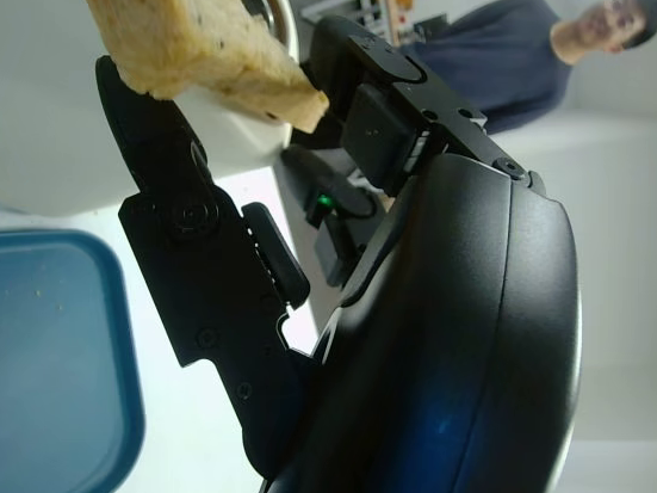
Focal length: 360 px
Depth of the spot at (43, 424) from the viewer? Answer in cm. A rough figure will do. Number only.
21
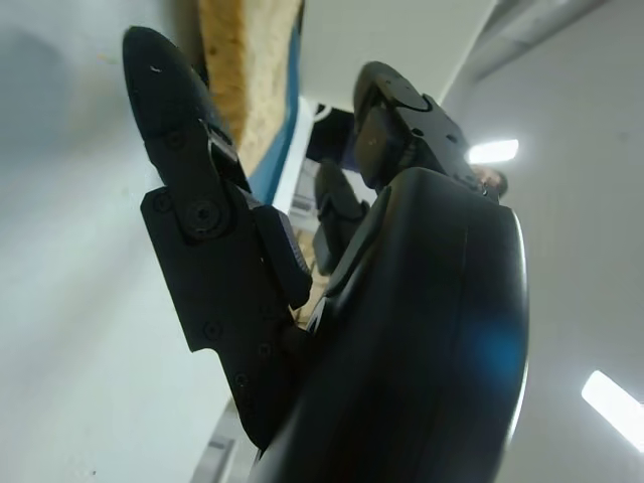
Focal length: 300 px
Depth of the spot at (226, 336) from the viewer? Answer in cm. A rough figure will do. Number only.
7
